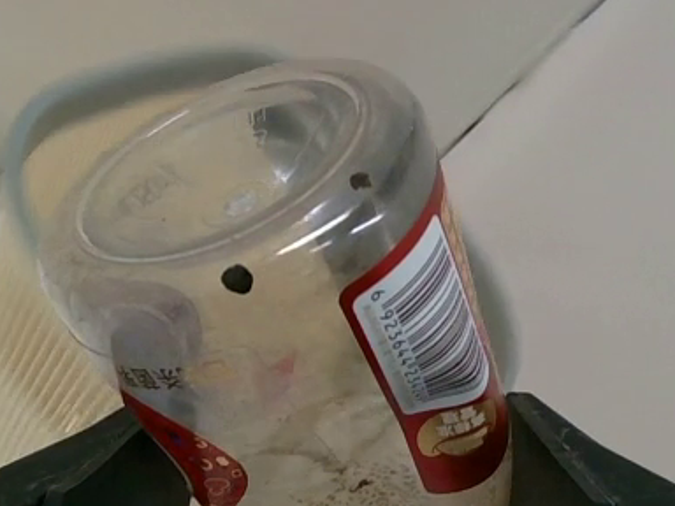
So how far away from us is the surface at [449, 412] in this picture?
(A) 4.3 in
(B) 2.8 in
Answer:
(A) 4.3 in
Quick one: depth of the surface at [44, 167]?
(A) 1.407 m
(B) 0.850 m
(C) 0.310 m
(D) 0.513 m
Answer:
(C) 0.310 m
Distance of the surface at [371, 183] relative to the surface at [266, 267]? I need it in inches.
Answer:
0.7 in
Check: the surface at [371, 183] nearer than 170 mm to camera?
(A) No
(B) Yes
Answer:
(B) Yes
